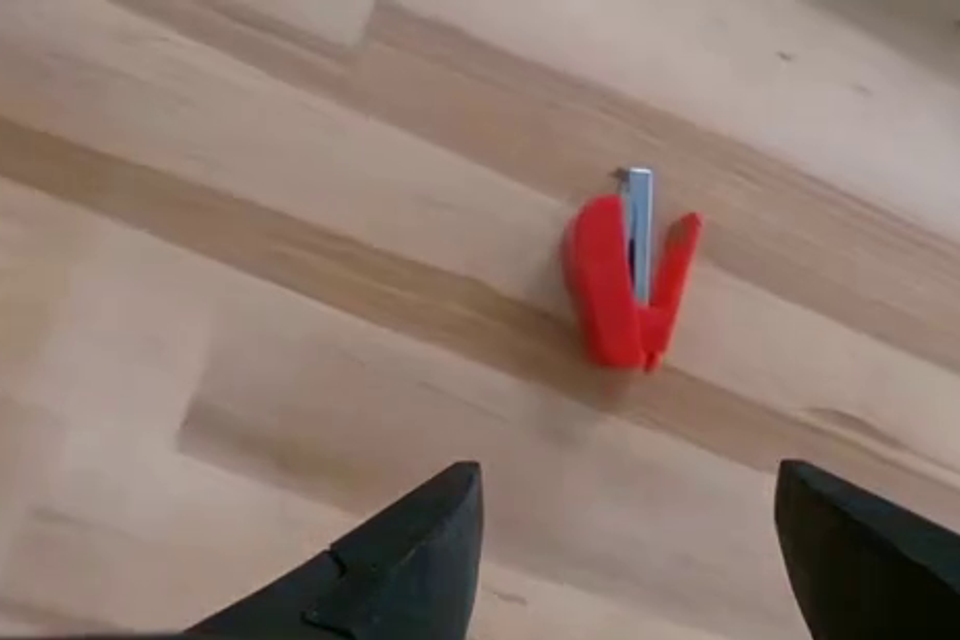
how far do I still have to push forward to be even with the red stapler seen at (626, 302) 0.055 metres
